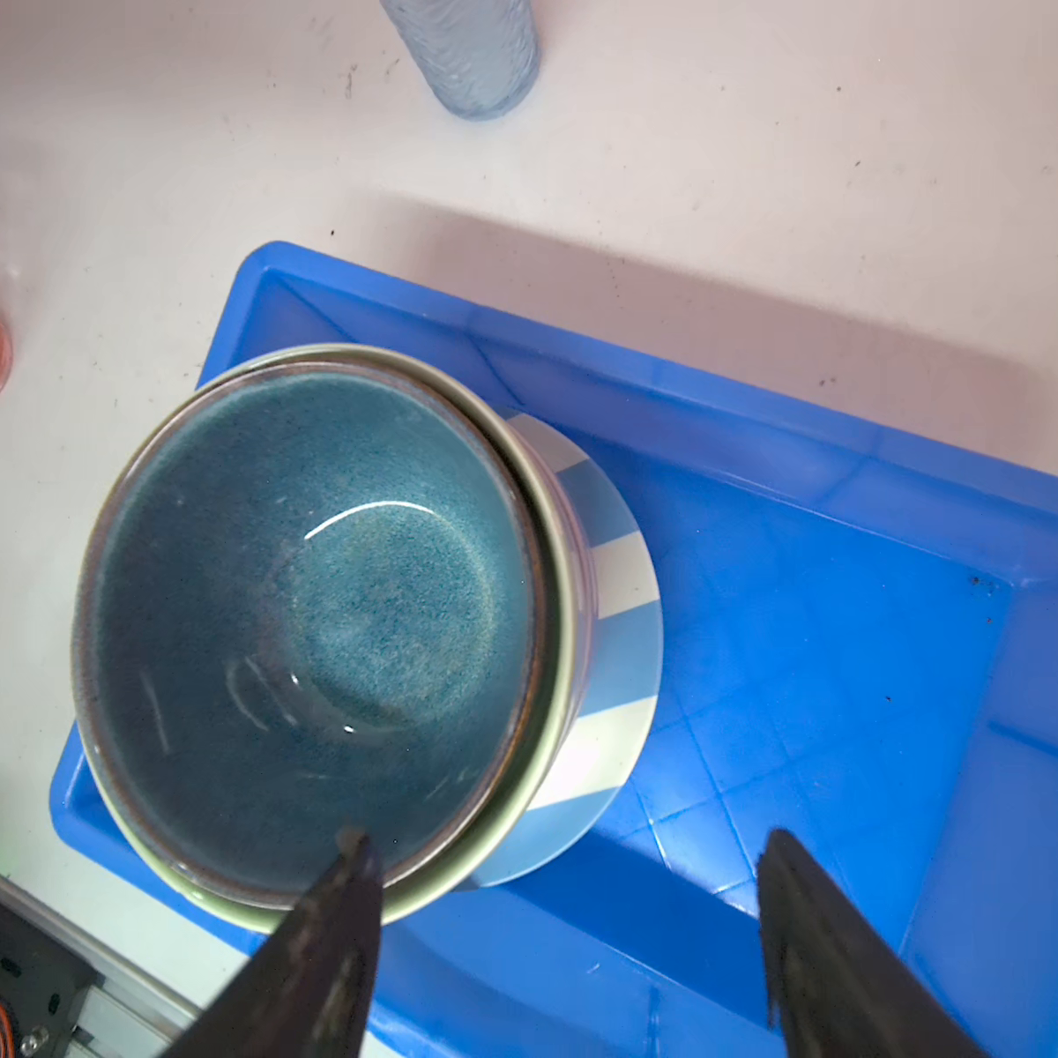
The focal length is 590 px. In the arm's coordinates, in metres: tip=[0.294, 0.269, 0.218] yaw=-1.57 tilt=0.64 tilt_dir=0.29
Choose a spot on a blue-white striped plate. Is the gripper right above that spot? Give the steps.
Blue-white striped plate: at (619, 587)
Spot straight below the gripper: (644, 712)
Gap right in the picture ≈ -0.009 m
Gap up in the picture ≈ 0.048 m
Picture right, in the arm's axes = (cos(yaw), sin(yaw)) = (cos(-1.57), sin(-1.57)) = (0.001, -1.000)
Picture up, in the arm's axes = (-sin(yaw), cos(yaw)) = (1.000, 0.001)
Move = gap right · picture right + gap up · picture up = -0.009 · (0.001, -1.000) + 0.048 · (1.000, 0.001) = (0.048, 0.009) m
Target = tip + move = (0.294, 0.269) + (0.048, 0.009) = (0.342, 0.278) m
Length of the move = √(0.048² + 0.009²) = 0.049 m
Lined up (within 0.02 m)? 0.049 ≥ 0.02, so no
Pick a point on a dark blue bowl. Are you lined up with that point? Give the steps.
Dark blue bowl: at (308, 622)
Spot straight below the gripper: (644, 712)
Gap right in the picture ≈ -0.120 m
Gap up in the picture ≈ 0.035 m
Picture right, in the arm's axes = (cos(yaw), sin(yaw)) = (cos(-1.57), sin(-1.57)) = (0.001, -1.000)
Picture up, in the arm's axes = (-sin(yaw), cos(yaw)) = (1.000, 0.001)
Move = gap right · picture right + gap up · picture up = -0.120 · (0.001, -1.000) + 0.035 · (1.000, 0.001) = (0.035, 0.120) m
Target = tip + move = (0.294, 0.269) + (0.035, 0.120) = (0.329, 0.389) m
Length of the move = √(0.035² + 0.120²) = 0.125 m
Lined up (within 0.02 m)? 0.125 ≥ 0.02, so no
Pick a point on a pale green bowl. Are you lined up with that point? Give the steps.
Pale green bowl: at (553, 549)
Spot straight below the gripper: (644, 712)
Gap right in the picture ≈ -0.015 m
Gap up in the picture ≈ 0.053 m
Picture right, in the arm's axes = (cos(yaw), sin(yaw)) = (cos(-1.57), sin(-1.57)) = (0.001, -1.000)
Picture up, in the arm's axes = (-sin(yaw), cos(yaw)) = (1.000, 0.001)
Move = gap right · picture right + gap up · picture up = -0.015 · (0.001, -1.000) + 0.053 · (1.000, 0.001) = (0.053, 0.015) m
Target = tip + move = (0.294, 0.269) + (0.053, 0.015) = (0.347, 0.284) m
Length of the move = √(0.053² + 0.015²) = 0.055 m
Lined up (within 0.02 m)? 0.055 ≥ 0.02, so no
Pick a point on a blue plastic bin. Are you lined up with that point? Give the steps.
Blue plastic bin: at (949, 642)
Spot straight below the gripper: (644, 712)
Gap right in the picture ≈ 0.134 m
Gap up in the picture ≈ 0.025 m
Picture right, in the arm's axes = (cos(yaw), sin(yaw)) = (cos(-1.57), sin(-1.57)) = (0.001, -1.000)
Picture up, in the arm's axes = (-sin(yaw), cos(yaw)) = (1.000, 0.001)
Move = gap right · picture right + gap up · picture up = 0.134 · (0.001, -1.000) + 0.025 · (1.000, 0.001) = (0.025, -0.134) m
Target = tip + move = (0.294, 0.269) + (0.025, -0.134) = (0.319, 0.135) m
Length of the move = √(0.025² + (-0.134)²) = 0.136 m
Lined up (within 0.02 m)? 0.136 ≥ 0.02, so no
